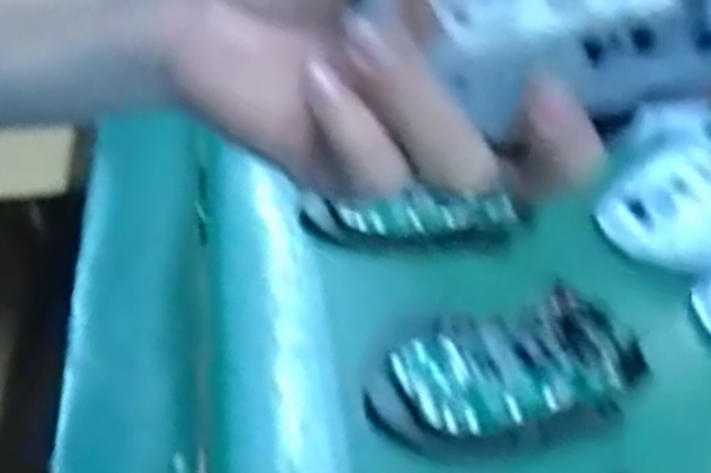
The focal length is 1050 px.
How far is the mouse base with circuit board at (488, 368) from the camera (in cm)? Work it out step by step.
Edge pixels: (372, 420), (635, 336)
Actual span ≈ 10.8 cm
Span in pixels = √((635 - 372)² + (420 - 336)²) = 276 px
Distance from the camera = focal length × actual span / span in pixels = 1050 × 10.8 / 276 = 41.1 cm
